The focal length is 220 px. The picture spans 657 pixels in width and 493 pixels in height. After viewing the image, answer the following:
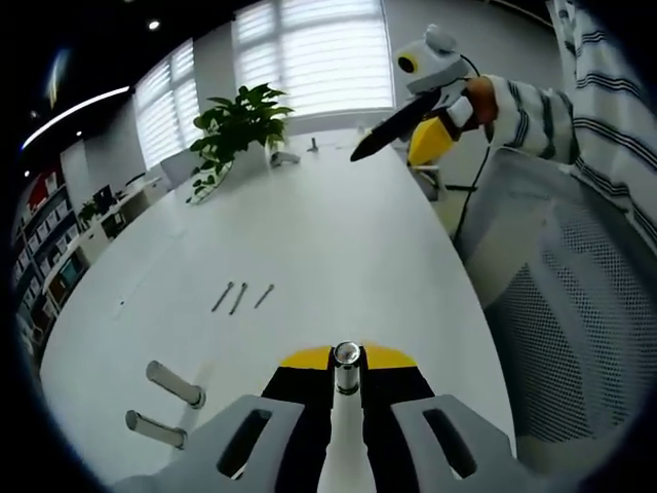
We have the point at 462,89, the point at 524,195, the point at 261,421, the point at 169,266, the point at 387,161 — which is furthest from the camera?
the point at 387,161

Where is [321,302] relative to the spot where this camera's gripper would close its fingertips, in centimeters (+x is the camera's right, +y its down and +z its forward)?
(-2.7, -0.2, 12.2)

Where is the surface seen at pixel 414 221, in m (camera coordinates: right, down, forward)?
(0.121, -0.051, 0.355)

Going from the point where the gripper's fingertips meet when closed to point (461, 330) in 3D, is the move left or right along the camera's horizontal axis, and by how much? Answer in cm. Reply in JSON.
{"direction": "right", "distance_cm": 11.5}

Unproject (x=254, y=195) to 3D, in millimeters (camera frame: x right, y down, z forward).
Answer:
(-242, -152, 543)

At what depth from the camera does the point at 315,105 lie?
1963 mm

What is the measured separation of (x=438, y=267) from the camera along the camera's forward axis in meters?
0.261

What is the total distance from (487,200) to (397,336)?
21.9 centimetres

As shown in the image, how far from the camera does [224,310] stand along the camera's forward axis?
236 mm

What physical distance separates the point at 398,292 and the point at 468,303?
8.3 cm

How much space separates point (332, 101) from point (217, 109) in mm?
1788

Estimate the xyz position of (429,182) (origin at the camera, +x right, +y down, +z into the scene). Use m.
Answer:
(0.553, -0.443, 1.267)

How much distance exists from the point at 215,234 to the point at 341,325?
1.116 feet

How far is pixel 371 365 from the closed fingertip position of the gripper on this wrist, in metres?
0.029

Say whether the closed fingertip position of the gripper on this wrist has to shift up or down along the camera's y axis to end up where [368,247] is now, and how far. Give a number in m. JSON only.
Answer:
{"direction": "up", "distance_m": 0.065}

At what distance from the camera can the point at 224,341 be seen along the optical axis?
0.657 feet

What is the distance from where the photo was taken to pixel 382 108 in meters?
1.912

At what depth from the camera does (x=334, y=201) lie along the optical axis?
44.3 cm

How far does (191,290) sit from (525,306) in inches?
17.39

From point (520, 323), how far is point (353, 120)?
2359 millimetres

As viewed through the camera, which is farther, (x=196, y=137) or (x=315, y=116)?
(x=196, y=137)

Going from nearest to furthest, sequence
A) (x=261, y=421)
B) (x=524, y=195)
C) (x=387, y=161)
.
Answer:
1. (x=261, y=421)
2. (x=524, y=195)
3. (x=387, y=161)

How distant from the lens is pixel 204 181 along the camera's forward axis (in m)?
0.577

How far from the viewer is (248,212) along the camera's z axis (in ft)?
1.512

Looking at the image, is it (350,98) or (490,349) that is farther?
(350,98)

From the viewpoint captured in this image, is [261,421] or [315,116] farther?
[315,116]

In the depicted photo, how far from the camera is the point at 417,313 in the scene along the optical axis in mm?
211
